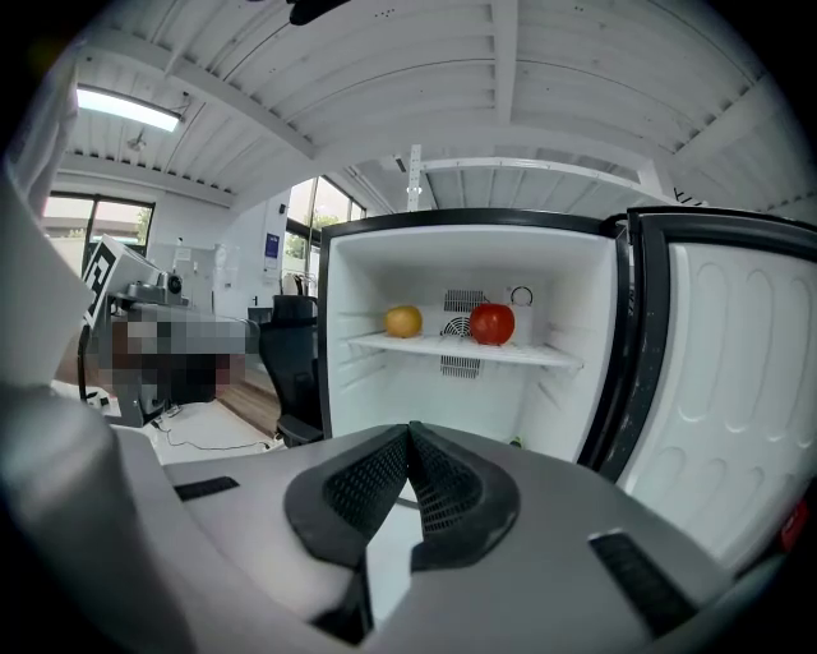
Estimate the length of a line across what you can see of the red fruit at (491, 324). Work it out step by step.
Actual size ~ 7.6 cm
Edges: (470, 324), (515, 324)
Size in pixels = 515 - 470 = 45 px
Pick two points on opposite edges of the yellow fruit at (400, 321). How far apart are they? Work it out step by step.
Actual size ~ 6.7 cm
Edges: (384, 321), (421, 321)
Size in pixels = 421 - 384 = 37 px
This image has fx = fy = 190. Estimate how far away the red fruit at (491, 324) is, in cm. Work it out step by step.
Depth = focal length * actual size / size in pixels = 190 * 7.6 / 45 = 32.1 cm
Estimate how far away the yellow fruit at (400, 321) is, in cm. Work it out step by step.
Depth = focal length * actual size / size in pixels = 190 * 6.7 / 37 = 34.4 cm
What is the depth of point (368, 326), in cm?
36.9
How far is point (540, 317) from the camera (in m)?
0.356
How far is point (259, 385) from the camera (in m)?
1.786
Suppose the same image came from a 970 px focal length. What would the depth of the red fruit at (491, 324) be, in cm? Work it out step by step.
Depth = focal length * actual size / size in pixels = 970 * 7.6 / 45 = 163.8 cm
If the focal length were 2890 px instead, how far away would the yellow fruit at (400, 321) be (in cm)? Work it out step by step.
Depth = focal length * actual size / size in pixels = 2890 * 6.7 / 37 = 523.3 cm
